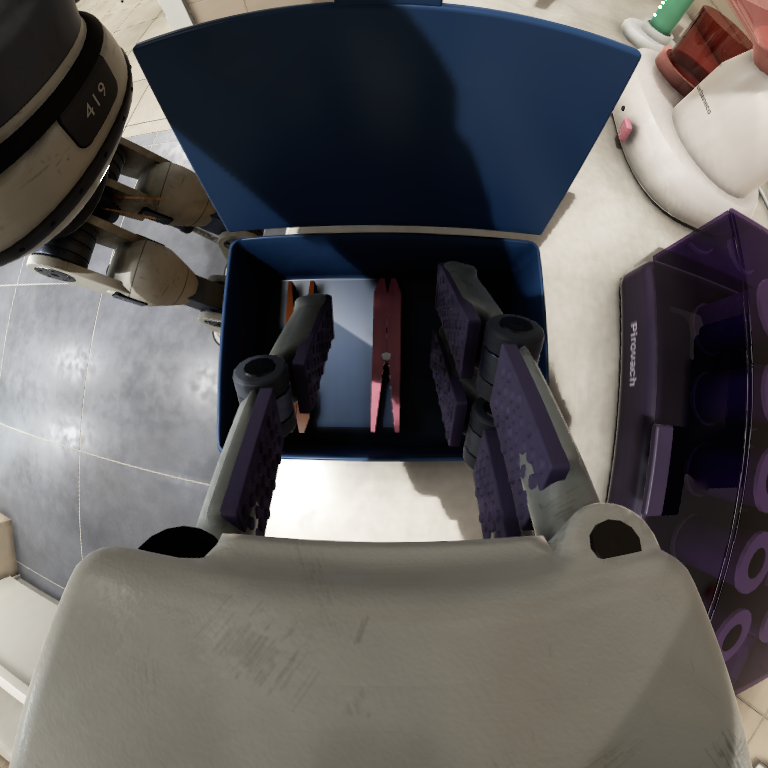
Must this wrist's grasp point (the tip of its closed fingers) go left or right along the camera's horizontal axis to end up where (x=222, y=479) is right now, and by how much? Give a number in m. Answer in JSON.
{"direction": "left", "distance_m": 0.030}

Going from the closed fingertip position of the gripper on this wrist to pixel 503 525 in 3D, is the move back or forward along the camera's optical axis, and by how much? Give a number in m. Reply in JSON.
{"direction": "back", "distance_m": 0.055}

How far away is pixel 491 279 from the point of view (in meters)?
0.23

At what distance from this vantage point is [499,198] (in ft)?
0.50

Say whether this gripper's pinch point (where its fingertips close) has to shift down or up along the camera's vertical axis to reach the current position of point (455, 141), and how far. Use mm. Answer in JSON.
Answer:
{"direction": "up", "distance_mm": 75}

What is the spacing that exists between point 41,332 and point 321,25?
167.6 cm

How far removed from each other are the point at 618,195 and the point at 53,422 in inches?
65.62

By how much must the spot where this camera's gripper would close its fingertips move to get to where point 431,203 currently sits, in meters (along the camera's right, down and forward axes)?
(0.021, -0.066, 0.029)

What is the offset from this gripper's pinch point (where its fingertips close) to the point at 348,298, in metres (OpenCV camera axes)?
(-0.022, -0.038, 0.106)

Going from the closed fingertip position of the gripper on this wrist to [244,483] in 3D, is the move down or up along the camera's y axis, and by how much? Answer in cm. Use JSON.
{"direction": "down", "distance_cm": 3.4}

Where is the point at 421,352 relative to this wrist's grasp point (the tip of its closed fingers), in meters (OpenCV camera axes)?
(0.023, -0.004, 0.103)

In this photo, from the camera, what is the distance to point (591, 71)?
82mm

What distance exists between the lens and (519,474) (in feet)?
0.22

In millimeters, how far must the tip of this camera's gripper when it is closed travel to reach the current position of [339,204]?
75

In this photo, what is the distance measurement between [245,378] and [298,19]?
0.342 feet

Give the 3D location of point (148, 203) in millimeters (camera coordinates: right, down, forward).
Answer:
(-385, -295, 499)

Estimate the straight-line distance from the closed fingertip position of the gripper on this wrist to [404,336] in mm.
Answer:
106

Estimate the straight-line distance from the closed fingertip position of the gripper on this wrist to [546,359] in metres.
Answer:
0.09

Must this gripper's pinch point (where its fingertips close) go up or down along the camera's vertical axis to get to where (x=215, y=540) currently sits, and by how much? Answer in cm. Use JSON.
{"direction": "down", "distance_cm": 4.0}

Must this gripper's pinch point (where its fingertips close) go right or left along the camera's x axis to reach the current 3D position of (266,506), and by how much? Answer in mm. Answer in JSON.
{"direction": "left", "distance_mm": 26}
